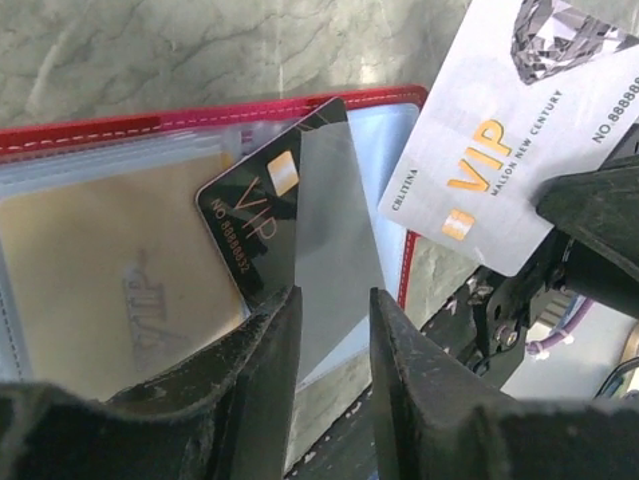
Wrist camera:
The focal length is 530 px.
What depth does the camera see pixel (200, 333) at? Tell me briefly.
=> Approximately 5.7 in.
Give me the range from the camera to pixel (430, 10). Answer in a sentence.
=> It's roughly 7.0 in from the lens.
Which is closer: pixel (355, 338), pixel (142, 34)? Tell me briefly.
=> Pixel (142, 34), I think.
